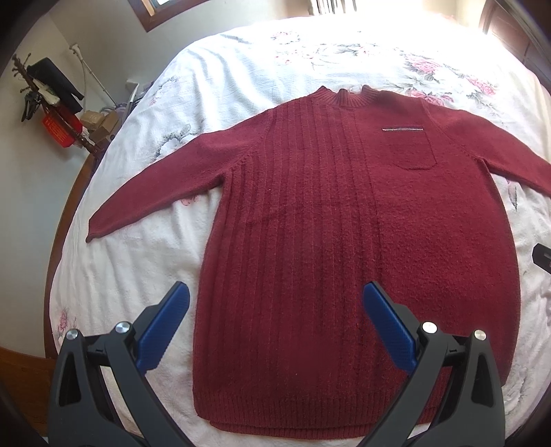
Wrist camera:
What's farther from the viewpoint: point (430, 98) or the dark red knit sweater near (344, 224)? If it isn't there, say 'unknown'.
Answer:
Point (430, 98)
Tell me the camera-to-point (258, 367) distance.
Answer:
~204 millimetres
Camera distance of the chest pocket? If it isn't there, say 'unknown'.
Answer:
~292 millimetres
